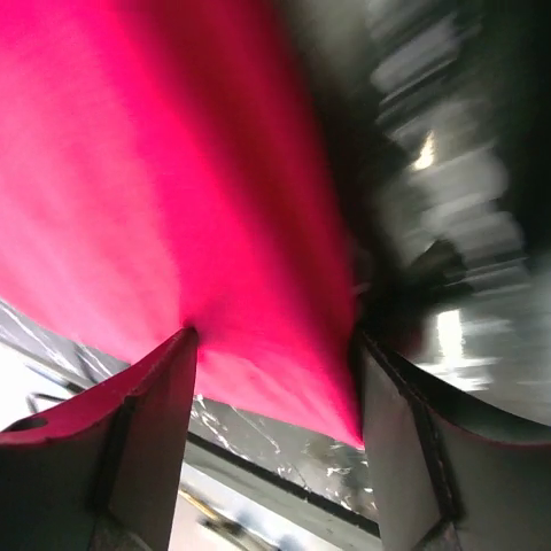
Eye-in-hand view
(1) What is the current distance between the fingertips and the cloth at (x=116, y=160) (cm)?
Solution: 7.4
